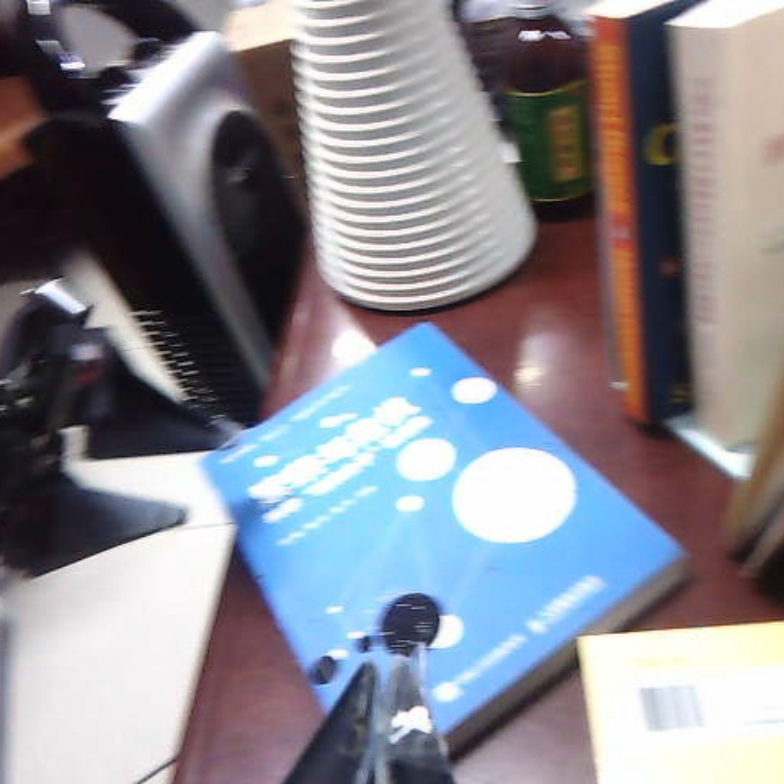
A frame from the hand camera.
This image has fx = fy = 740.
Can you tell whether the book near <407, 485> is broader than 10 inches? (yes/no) No.
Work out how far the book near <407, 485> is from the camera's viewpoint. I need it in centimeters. Around 41 centimeters.
